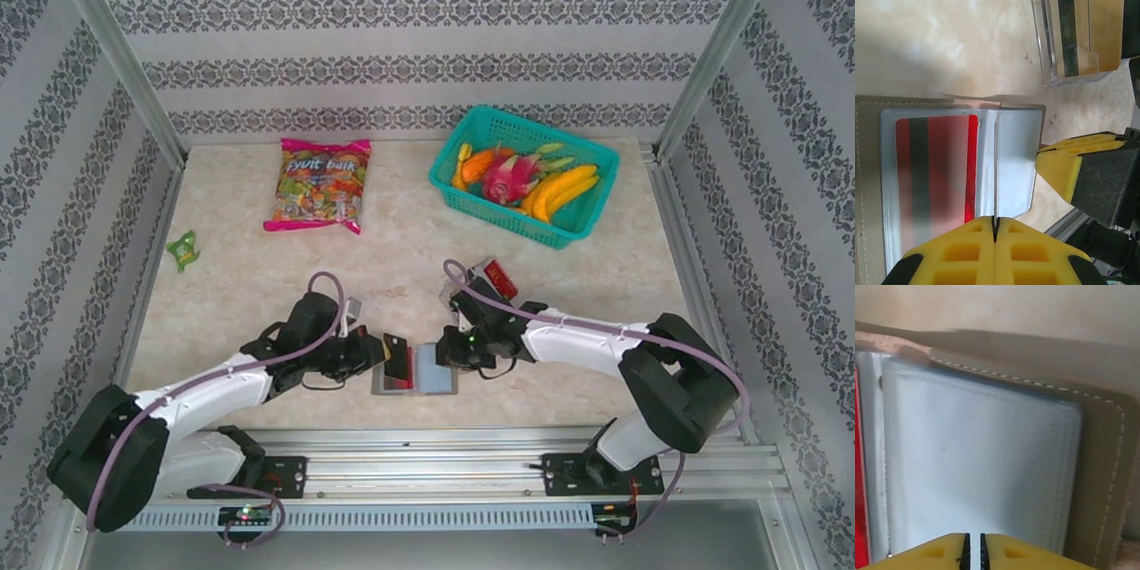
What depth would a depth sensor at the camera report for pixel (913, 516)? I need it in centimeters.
12.2 cm
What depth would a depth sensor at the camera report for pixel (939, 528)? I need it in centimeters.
11.9 cm
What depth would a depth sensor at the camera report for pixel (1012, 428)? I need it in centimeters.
9.8 cm
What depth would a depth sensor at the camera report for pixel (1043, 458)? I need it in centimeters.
9.6 cm
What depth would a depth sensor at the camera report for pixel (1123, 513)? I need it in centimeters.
9.6 cm
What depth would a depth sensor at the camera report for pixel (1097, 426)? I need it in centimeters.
9.2 cm
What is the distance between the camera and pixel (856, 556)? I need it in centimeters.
14.6 cm
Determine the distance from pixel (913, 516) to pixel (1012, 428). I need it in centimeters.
4.9 cm
